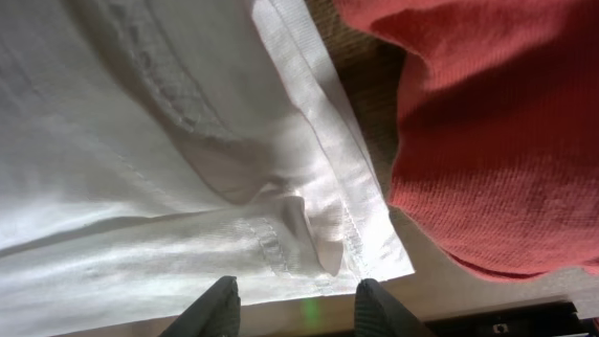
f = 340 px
What depth does the camera see the red shirt at (488,108) at? (in cm) Answer in a sentence. Answer: I'd estimate 7.2 centimetres.
I'd like the distance from the camera to the spot at pixel (244,186). (in cm) Answer in a sentence. Answer: The spot at pixel (244,186) sits about 10.1 centimetres away.
What is the true 3D distance from the spot at pixel (6,257) to the red shirt at (488,108)? (in cm) Tell me briefly. Answer: approx 16.9 centimetres
Identify the one closer to the camera: the spot at pixel (247,25) or the spot at pixel (6,257). Tell me briefly. Answer: the spot at pixel (247,25)
Please tell me the depth of the spot at pixel (51,289) as seen from the camera. (in cm) Answer in a sentence. Answer: I'd say 15.2 centimetres.
How far is the spot at pixel (244,186) from the spot at pixel (545,170)? (in cm) Answer in a sentence. Answer: The distance is about 7.3 centimetres.
Depth-wise, which is further back, the spot at pixel (65,267) or the spot at pixel (545,170)? Answer in a sentence. Answer: The spot at pixel (65,267) is further away.
What distance separates the spot at pixel (51,289) from the spot at pixel (65,267)? (in cm) Tell me briefly. Answer: Roughly 3.0 centimetres in a straight line.
